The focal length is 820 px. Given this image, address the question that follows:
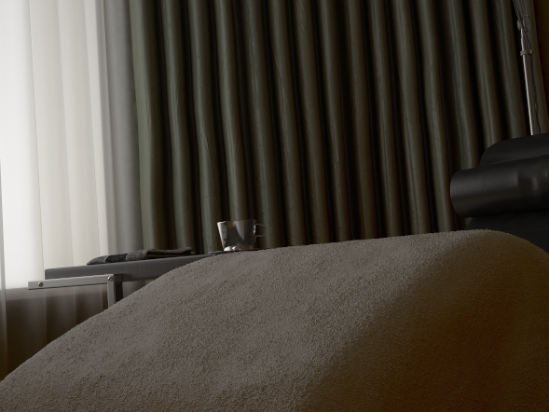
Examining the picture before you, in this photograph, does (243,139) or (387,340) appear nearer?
(387,340)

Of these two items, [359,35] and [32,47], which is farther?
[359,35]

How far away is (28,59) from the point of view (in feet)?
8.85

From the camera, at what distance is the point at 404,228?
3093mm

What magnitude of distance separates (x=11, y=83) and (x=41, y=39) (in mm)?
202

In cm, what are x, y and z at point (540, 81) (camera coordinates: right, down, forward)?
(99, -46, 302)

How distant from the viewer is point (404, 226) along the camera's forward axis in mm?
3095

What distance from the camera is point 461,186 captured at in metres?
2.15

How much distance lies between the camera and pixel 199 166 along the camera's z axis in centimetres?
296

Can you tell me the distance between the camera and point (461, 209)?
217cm

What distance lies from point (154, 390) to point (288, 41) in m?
2.21

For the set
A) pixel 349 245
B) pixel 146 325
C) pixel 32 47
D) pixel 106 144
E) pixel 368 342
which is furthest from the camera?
pixel 106 144

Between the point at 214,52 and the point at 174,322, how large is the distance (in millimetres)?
2044

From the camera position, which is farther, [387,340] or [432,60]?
[432,60]

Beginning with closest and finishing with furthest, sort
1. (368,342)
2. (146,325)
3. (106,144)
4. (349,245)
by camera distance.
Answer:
1. (368,342)
2. (146,325)
3. (349,245)
4. (106,144)

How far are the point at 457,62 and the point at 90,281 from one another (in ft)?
5.70

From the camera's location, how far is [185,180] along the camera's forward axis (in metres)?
2.92

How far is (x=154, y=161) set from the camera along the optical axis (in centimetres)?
293

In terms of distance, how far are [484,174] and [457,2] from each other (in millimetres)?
1155

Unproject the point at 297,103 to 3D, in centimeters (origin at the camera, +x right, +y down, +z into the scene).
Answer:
(9, -38, 305)

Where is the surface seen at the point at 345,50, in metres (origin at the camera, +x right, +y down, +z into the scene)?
(0.27, -0.58, 3.07)

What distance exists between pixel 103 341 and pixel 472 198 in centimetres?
125

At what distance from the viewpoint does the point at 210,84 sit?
2953 millimetres
